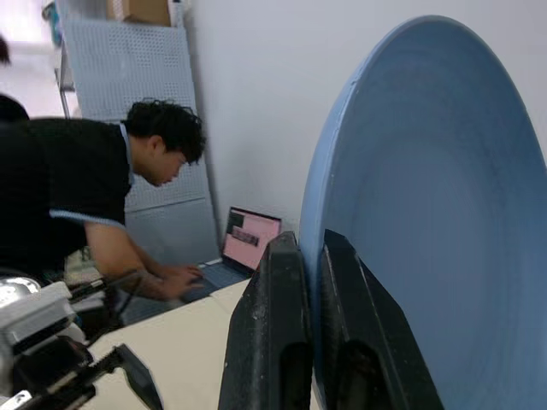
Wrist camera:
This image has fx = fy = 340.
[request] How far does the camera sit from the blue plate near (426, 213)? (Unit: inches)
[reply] Looking through the camera, the blue plate near (426, 213) is about 6 in away.
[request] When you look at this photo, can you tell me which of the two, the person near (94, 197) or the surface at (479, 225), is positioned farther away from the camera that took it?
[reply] Measured from the camera, the farther of the person near (94, 197) and the surface at (479, 225) is the person near (94, 197).
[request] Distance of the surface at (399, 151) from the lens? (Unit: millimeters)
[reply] The surface at (399, 151) has a depth from the camera of 140 mm.
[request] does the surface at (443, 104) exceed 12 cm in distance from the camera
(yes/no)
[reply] Yes.
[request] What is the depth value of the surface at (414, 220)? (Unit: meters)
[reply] Looking through the camera, the surface at (414, 220) is about 0.15 m away.
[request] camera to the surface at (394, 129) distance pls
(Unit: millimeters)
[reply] Relative to the camera, the surface at (394, 129) sits at a depth of 137 mm.
